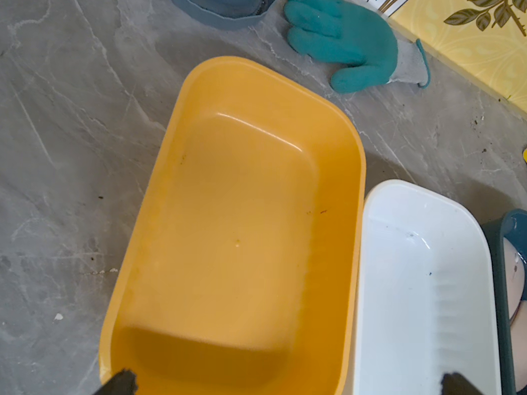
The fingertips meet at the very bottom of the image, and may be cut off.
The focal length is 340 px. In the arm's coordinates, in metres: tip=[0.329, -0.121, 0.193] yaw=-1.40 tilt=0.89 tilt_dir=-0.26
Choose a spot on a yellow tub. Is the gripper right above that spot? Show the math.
Yellow tub: pixel (228, 324)
Where the gripper would land: (171, 346)
Gap right in the picture ~ 0.043 m
Gap up in the picture ~ 0.014 m
Picture right, in the arm's axes = (cos(yaw), sin(yaw)) = (cos(-1.40), sin(-1.40)) = (0.170, -0.985)
Picture up, in the arm's axes = (-sin(yaw), cos(yaw)) = (0.985, 0.170)
Move = gap right * picture right + gap up * picture up = 0.043 * (0.170, -0.985) + 0.014 * (0.985, 0.170) = (0.021, -0.040) m
Target = tip + move = (0.329, -0.121) + (0.021, -0.040) = (0.350, -0.161) m
Length of the move = sqrt(0.021**2 + (-0.040)**2) = 0.045 m
Lined up (within 0.02 m)? 0.045 >= 0.02, so no
